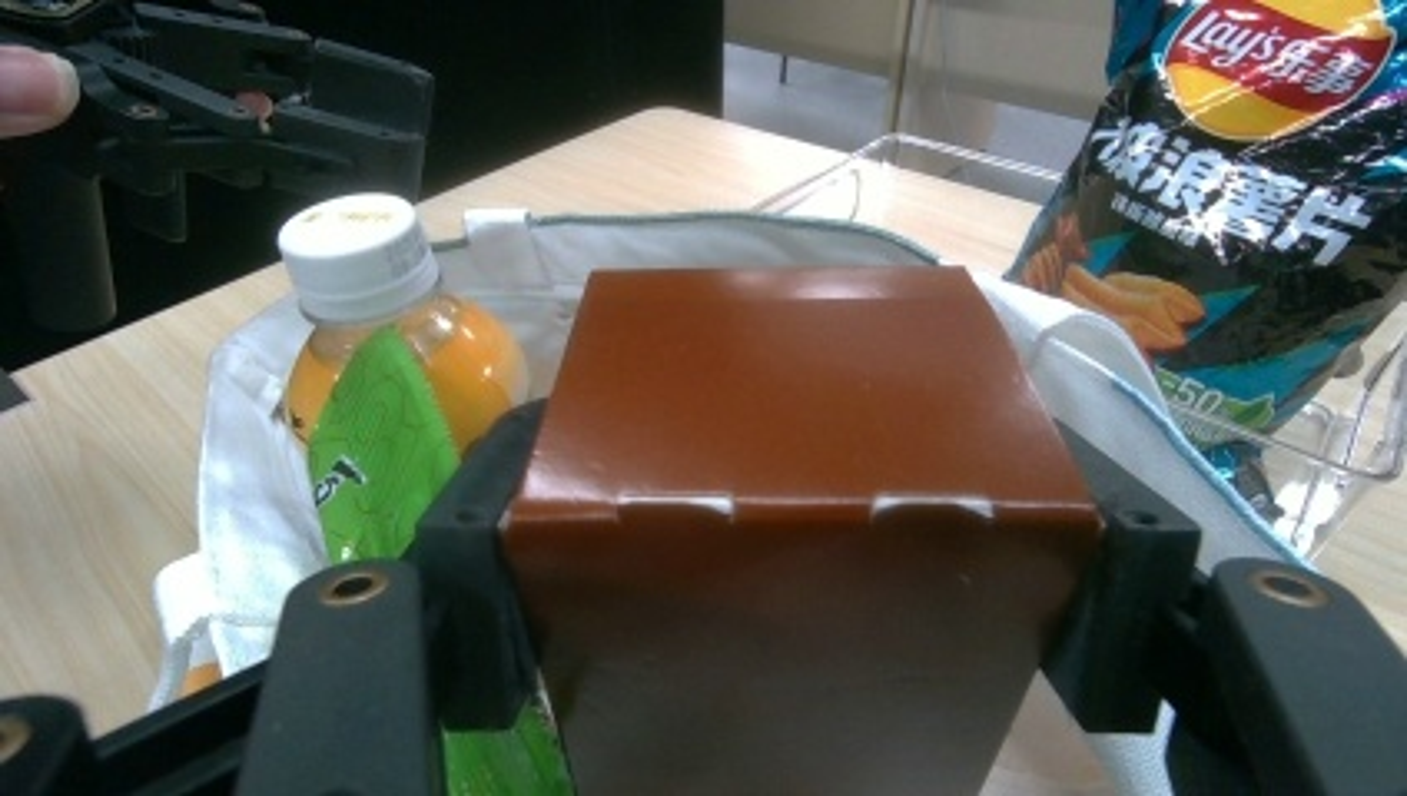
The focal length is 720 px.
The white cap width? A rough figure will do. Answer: about 29 mm
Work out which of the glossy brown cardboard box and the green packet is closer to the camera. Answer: the glossy brown cardboard box
